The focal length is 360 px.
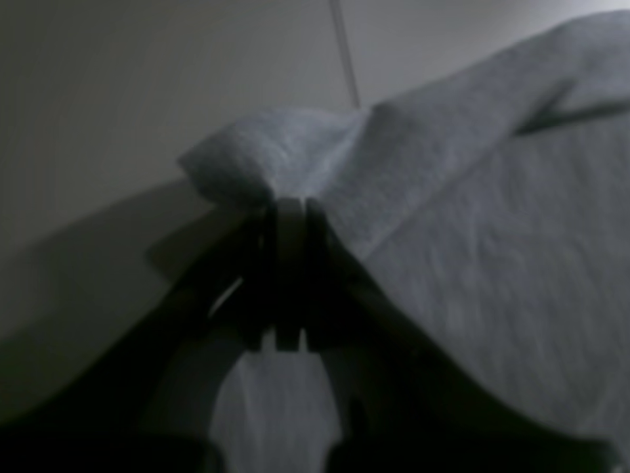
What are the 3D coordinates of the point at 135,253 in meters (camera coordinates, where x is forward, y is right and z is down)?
(0.139, -0.073, 0.007)

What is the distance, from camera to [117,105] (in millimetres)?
141

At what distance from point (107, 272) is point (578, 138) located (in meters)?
0.218

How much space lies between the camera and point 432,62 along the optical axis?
17.1 centimetres

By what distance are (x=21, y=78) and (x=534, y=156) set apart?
0.732 feet

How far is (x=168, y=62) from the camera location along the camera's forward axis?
146 millimetres

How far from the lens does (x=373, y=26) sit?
0.166m

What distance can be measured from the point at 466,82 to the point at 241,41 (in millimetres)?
102

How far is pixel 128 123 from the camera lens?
14.1 centimetres

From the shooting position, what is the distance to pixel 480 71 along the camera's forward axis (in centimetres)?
17.0

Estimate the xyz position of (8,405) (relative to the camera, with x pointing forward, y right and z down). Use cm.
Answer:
(12.4, -11.7, 6.5)

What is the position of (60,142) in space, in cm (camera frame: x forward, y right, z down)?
(13.5, -10.3, -3.8)

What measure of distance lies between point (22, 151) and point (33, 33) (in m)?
0.049

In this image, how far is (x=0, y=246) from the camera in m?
0.128

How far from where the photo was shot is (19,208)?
0.130m

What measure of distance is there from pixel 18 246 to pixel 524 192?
0.215 m

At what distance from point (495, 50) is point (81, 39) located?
0.612ft

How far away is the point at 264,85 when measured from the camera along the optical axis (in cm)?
15.4
